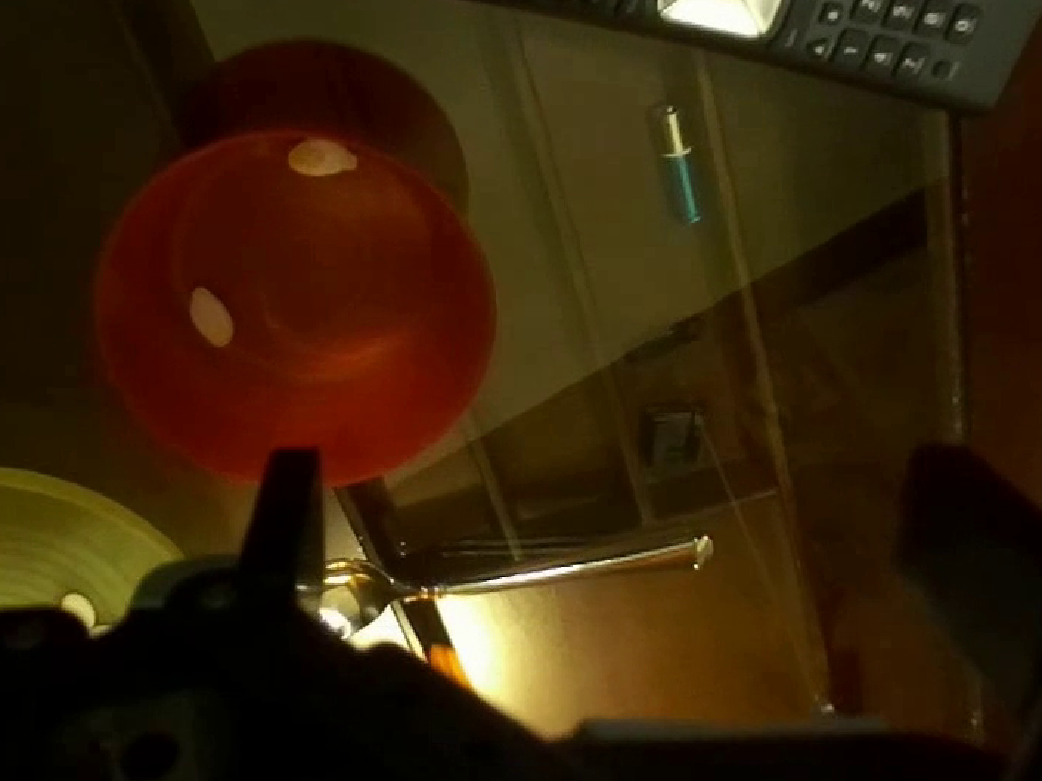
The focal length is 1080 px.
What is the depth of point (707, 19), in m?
0.308
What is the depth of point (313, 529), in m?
0.139
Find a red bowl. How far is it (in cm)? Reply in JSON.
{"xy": [338, 259], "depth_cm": 36.4}
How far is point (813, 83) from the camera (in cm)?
40.1
